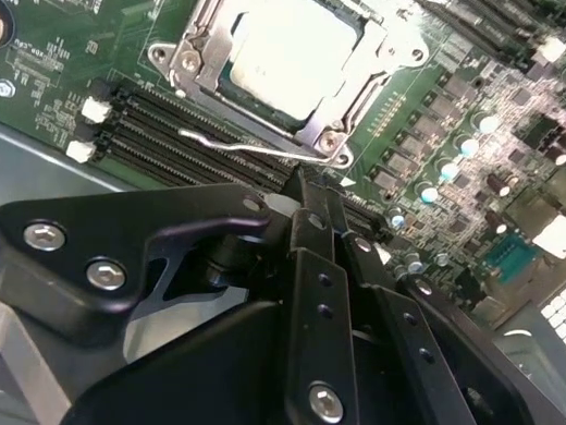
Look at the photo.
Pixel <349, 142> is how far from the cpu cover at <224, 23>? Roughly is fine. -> 76 millimeters.
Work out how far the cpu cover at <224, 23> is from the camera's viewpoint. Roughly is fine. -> 170 millimeters.
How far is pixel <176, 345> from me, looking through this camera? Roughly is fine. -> 70 millimeters.
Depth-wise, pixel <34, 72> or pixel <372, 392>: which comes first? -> Pixel <372, 392>.
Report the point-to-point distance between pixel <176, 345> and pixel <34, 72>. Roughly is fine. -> 165 millimeters.
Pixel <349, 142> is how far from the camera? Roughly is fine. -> 203 millimeters.
